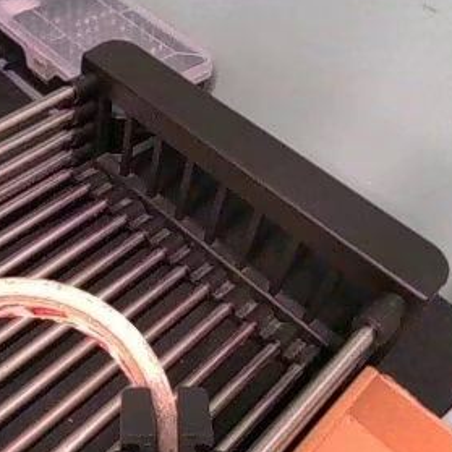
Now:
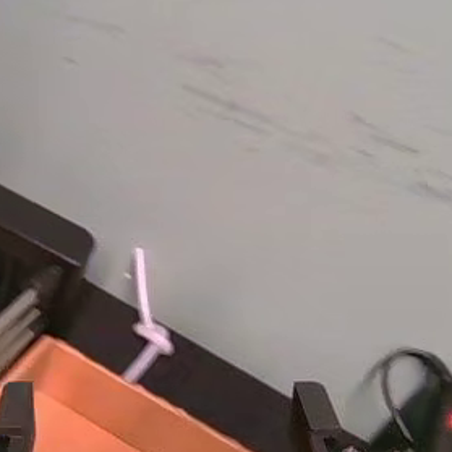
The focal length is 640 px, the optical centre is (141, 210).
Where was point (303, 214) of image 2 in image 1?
out of view
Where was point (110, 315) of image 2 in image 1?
[433, 320]
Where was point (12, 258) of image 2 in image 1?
[337, 270]
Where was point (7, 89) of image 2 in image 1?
[333, 36]
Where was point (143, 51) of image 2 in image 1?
out of view
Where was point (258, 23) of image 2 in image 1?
out of view
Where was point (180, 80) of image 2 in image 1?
out of view
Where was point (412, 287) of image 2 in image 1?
out of view
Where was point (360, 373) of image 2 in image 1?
out of view
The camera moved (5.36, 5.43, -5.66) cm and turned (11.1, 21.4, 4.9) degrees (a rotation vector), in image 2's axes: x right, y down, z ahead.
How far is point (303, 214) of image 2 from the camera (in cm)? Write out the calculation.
Same point in image 1: out of view, so can't triangulate
Depth by eye ~ 37.7 cm
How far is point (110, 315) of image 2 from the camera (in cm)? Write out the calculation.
Same point in image 1: (433, 320)
Lens distortion: small
Without the rotation = (433, 320) rotated by (-11.1, -21.4, -4.9) degrees = (196, 423)
Shift in y = 423 - 315 = 108 px
Pixels from centre = 423 - 210 = 213 px
Depth = (focal length * move down - pixels from centre * move ahead) / shift = (640 * 5.43 - 213 * (-5.66)) / 108 = (3475.2 - (-1205.58)) / 108 = 4680.78 / 108 = 43.3 cm
